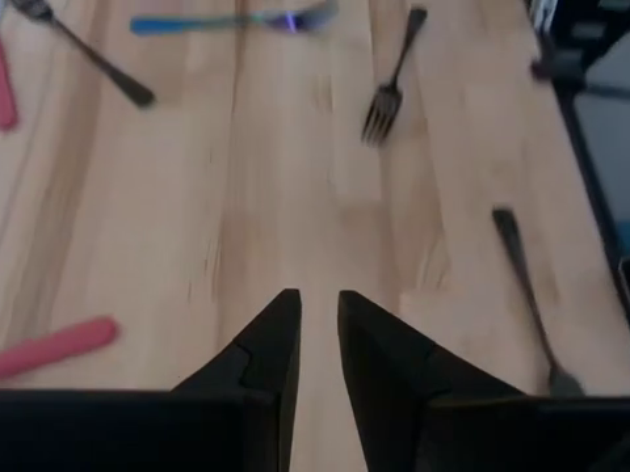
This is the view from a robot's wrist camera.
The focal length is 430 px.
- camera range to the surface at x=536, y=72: 18.6 inches
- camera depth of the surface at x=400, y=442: 2.7 inches
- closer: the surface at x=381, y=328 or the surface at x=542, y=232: The surface at x=381, y=328
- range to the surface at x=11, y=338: 10.6 inches
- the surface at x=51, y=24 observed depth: 15.1 inches
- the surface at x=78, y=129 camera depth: 13.5 inches
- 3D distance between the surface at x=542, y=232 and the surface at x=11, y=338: 16.9 inches
